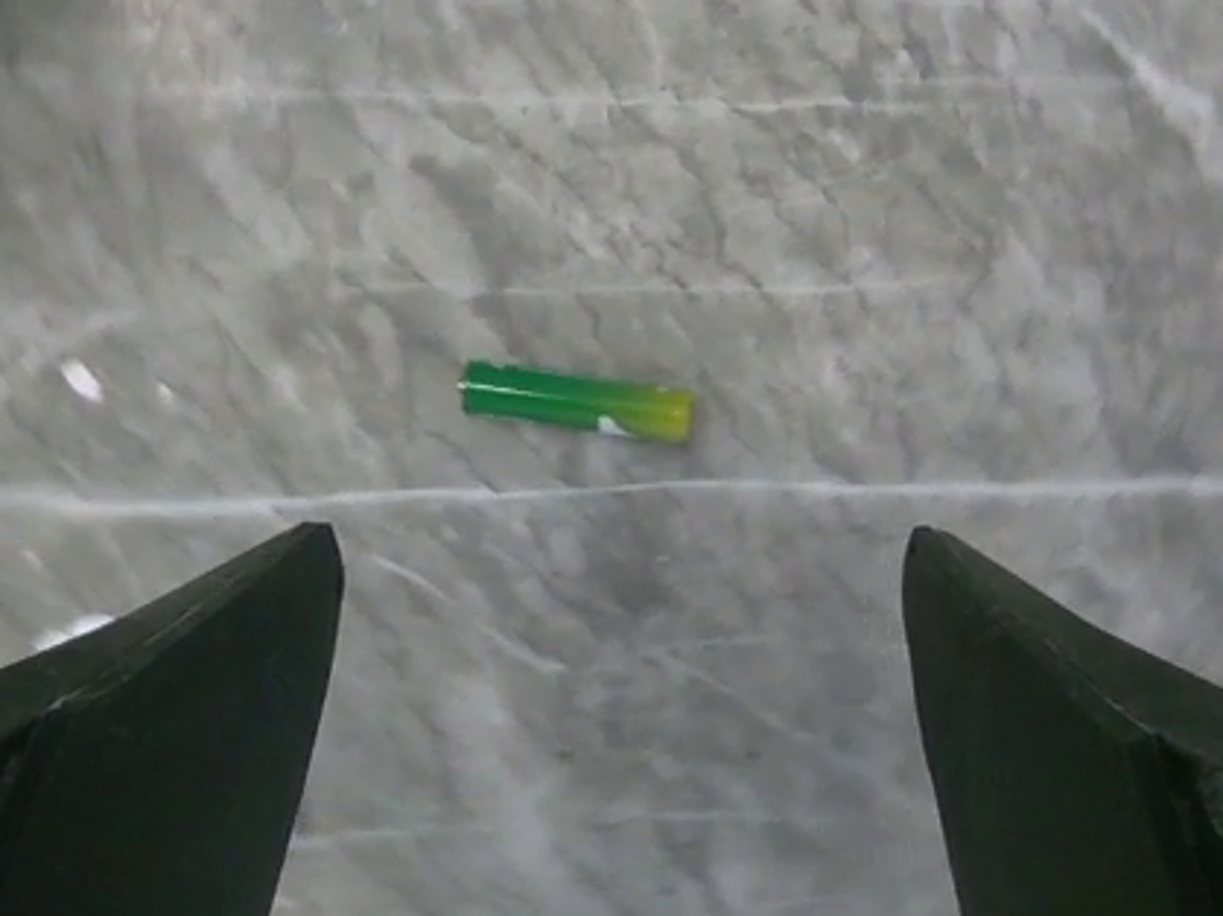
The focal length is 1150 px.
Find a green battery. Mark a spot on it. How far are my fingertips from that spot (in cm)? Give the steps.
Where the fingertips would meet: pixel (613, 559), depth: about 14.9 cm
Green battery: pixel (500, 392), depth: about 21.5 cm
Ahead = object depth - fingertip depth = 21.5 - 14.9 = 6.6 cm
Right of the fingertips: about -2.3 cm
Down from the fingertips: about -2.3 cm
Total distance = sqrt(ahead^2 + right^2 + down^2) = sqrt(6.6^2 + (-2.3)^2 + (-2.3)^2) = 7.4 cm
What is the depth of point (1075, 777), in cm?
8.6
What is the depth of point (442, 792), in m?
0.243
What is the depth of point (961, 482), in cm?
23.3
